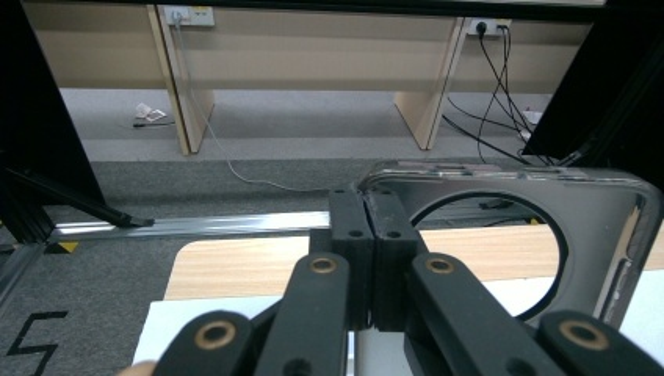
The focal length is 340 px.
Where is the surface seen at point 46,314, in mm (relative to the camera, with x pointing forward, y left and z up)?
(990, 836, -369)

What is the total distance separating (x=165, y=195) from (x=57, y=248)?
1.322 ft

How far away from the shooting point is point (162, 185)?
4.830 ft

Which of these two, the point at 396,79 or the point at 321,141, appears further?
the point at 321,141

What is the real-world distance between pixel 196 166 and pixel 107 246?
1.725 feet

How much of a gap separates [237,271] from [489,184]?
0.336m

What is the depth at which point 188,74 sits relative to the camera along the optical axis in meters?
1.463

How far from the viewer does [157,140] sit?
1740 mm

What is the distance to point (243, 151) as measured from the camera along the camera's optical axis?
1704 millimetres

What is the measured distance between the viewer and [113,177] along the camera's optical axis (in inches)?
58.78

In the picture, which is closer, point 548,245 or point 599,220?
point 599,220

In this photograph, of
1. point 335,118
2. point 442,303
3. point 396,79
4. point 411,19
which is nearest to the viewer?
point 442,303

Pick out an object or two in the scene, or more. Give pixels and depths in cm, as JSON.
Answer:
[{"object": "grey carpet floor", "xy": [35, 336], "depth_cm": 94.3}]

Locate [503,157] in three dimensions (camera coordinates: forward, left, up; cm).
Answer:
(175.5, -89.4, 16.0)

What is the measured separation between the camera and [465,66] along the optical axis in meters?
1.502

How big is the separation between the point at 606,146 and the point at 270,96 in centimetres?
176.1

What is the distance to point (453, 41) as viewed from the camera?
1.418 m

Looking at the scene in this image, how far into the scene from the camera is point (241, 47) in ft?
4.618
